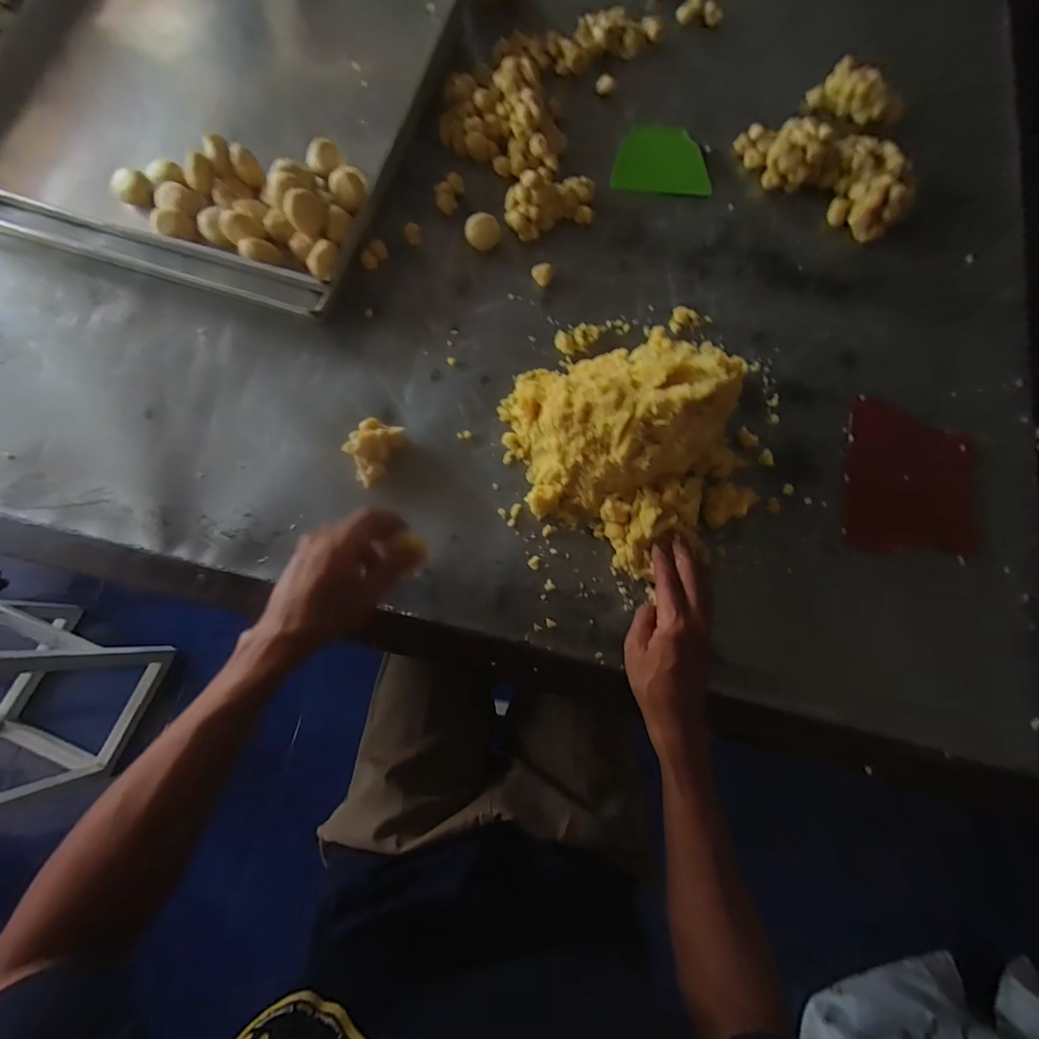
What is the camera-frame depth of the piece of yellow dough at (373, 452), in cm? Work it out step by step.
Opposite edges: (402, 427), (364, 487)
Physical size parallel to the image plane ≈ 7.3 cm
Size in pixels = sqrt((402 - 364)^2 + (487 - 427)^2) = 71 px
Focal length ≈ 440 px
Depth = focal length * physical size / size in pixels = 440 * 7.3 / 71 = 45.2 cm
